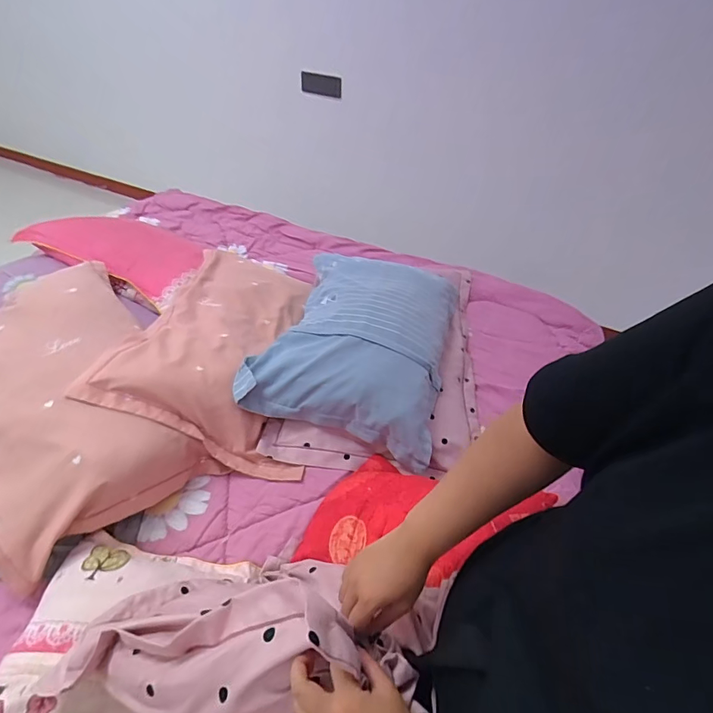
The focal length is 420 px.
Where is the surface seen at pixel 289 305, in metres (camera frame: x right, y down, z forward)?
(-0.179, -0.138, 1.135)

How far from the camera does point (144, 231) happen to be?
48.45 inches

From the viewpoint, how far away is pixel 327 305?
1.03 metres

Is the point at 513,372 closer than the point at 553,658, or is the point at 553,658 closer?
the point at 553,658

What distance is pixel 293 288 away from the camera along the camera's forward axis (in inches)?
46.89

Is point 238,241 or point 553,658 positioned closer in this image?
point 553,658

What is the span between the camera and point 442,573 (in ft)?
1.70

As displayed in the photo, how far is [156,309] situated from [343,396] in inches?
22.43

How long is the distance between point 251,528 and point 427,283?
0.71 m

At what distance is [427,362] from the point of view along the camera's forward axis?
0.93 metres

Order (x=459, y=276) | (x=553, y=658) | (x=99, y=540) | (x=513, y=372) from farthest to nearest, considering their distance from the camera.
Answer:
(x=459, y=276), (x=513, y=372), (x=99, y=540), (x=553, y=658)

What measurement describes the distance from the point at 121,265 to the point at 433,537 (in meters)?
1.11

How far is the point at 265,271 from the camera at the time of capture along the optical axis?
1217 millimetres

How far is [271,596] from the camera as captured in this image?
446mm

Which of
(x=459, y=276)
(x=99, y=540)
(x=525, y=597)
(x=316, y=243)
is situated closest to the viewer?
(x=525, y=597)

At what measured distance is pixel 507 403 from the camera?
103.8 centimetres

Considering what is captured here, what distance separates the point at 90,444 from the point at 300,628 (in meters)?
0.52

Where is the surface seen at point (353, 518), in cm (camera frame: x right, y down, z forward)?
(-0.5, 27.7, 72.4)

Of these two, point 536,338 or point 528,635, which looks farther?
point 536,338

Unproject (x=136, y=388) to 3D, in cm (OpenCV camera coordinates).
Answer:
(-41.9, 6.1, 80.7)

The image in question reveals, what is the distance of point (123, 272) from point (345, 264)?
60.6 cm

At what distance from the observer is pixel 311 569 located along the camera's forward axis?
26.58 inches

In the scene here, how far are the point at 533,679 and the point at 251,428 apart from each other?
2.255 ft
